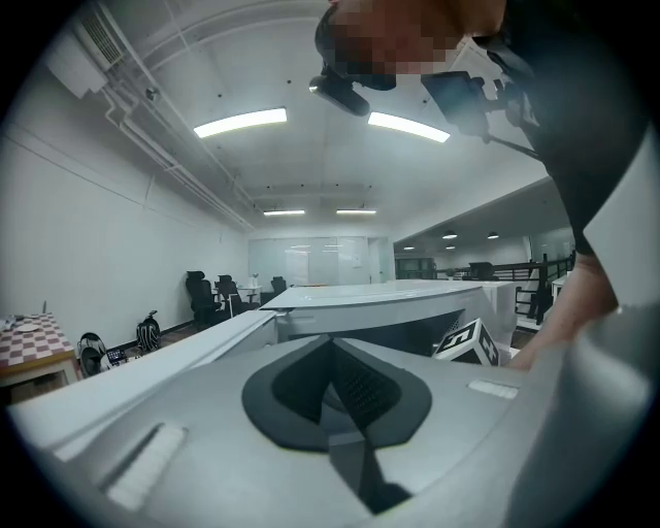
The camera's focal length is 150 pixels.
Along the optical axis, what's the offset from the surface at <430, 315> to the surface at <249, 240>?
553 cm
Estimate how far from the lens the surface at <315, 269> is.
573 cm
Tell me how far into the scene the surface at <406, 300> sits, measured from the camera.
20 cm
